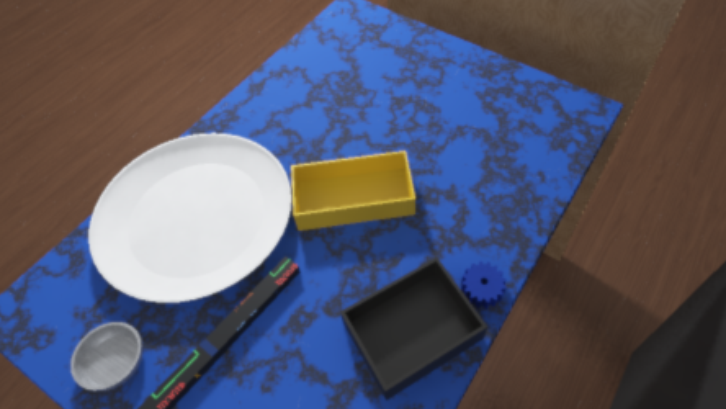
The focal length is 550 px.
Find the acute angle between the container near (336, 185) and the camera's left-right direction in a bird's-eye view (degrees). ~7°
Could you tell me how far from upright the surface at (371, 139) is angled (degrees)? ~90°
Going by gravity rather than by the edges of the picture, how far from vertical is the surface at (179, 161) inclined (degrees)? ~69°
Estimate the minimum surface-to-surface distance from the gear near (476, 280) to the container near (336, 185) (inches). ~4 inches
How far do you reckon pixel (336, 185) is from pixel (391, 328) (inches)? ~8 inches
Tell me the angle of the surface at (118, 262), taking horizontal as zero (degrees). ~25°
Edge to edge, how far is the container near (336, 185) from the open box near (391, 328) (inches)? ~3 inches
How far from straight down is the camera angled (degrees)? ~33°
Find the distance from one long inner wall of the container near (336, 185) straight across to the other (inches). ~3 inches
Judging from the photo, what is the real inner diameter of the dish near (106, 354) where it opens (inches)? ~3 inches
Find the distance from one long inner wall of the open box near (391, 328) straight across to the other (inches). ~4 inches
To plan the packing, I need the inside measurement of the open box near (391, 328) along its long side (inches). ~5 inches
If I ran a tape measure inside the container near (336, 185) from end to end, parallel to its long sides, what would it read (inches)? ~6 inches
